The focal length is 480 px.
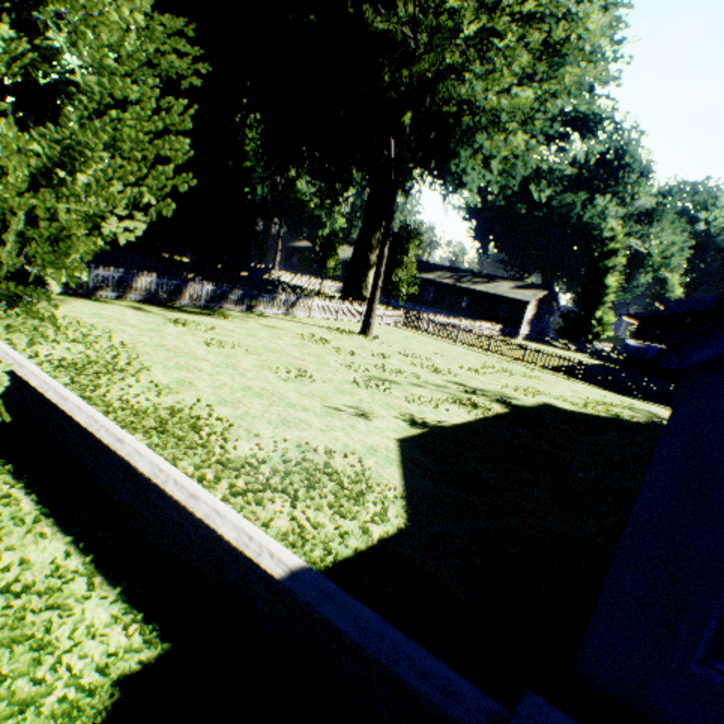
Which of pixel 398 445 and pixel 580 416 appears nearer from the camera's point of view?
pixel 398 445

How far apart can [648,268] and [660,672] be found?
2962 inches

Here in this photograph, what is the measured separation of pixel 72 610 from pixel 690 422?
5561mm

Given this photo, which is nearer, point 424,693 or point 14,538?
point 424,693

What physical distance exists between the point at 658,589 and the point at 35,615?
17.7 feet

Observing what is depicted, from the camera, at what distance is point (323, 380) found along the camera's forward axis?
1460 cm

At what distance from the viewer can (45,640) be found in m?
3.84

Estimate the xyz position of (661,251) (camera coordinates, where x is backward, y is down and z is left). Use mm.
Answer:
(-61756, -14039, -38707)

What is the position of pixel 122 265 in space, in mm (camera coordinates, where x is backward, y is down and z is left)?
(-29600, -5712, 14355)

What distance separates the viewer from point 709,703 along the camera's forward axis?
12.6 feet

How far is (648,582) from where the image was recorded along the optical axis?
413 cm

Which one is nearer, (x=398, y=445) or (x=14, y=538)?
(x=14, y=538)

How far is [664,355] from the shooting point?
12.3 feet

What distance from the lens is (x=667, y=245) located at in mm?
61369

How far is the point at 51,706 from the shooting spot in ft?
10.7

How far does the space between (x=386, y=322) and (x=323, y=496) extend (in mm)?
29009

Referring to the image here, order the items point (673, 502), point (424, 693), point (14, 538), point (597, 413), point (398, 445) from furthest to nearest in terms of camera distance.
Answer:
point (597, 413) > point (398, 445) > point (14, 538) > point (673, 502) > point (424, 693)

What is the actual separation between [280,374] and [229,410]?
13.4ft

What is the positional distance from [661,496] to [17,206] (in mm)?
5469

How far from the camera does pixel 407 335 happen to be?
32.5m

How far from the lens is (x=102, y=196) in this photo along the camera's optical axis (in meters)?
4.54

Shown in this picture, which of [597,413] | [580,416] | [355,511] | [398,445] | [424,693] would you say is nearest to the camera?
[424,693]

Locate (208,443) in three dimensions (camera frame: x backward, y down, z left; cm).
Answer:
(-813, 141, 259)
